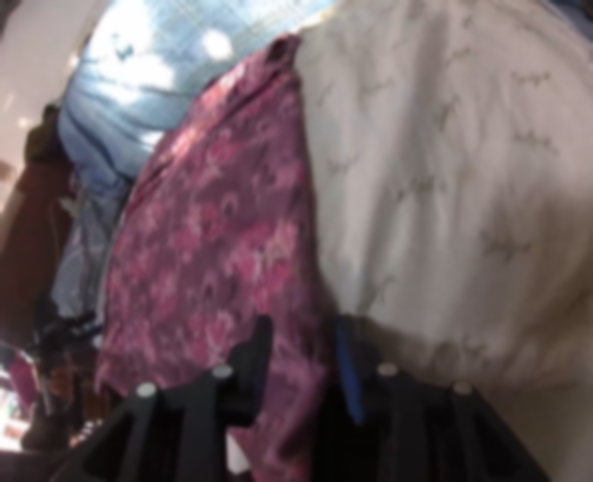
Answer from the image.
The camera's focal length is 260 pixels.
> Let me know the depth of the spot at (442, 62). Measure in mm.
125 mm.
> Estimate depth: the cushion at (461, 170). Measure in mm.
111 mm.
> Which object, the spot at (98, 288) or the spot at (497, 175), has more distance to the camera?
The spot at (98, 288).
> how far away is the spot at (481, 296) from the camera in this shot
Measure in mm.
93 mm.
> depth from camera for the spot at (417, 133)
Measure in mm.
130 mm.
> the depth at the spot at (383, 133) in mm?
141 mm.
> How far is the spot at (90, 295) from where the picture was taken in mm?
551 mm.
